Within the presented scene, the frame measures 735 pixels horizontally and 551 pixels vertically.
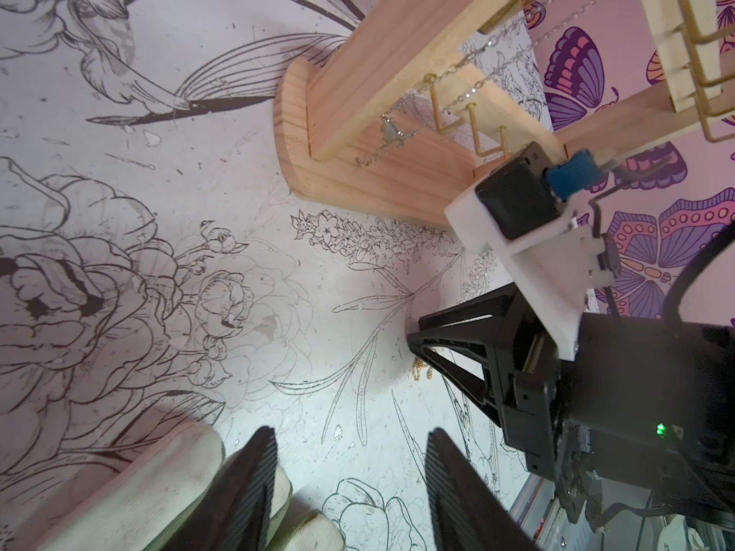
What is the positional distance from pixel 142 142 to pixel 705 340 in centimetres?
27.3

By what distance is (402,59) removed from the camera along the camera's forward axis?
145 millimetres

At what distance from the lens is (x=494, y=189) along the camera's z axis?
0.143m

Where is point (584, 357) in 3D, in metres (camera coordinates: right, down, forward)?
(0.114, 0.040, 0.170)

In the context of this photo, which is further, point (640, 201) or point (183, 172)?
point (640, 201)

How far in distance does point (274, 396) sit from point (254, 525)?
88mm

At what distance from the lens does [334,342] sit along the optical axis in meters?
0.195

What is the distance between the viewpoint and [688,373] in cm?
14.5

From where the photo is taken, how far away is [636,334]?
16.4 cm

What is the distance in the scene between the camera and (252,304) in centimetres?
16.3

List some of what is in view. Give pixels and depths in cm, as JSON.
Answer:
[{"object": "jewelry display stand", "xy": [356, 86], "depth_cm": 16.5}]

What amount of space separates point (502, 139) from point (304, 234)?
150 millimetres

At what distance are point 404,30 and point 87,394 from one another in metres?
0.197

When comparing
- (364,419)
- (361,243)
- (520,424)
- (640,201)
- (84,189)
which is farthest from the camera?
(640,201)

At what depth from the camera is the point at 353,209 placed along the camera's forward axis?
0.217 m

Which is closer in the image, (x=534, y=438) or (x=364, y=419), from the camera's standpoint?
(x=534, y=438)

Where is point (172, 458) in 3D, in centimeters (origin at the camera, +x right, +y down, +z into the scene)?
(-7.8, 6.8, 12.1)

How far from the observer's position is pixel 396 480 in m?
0.211
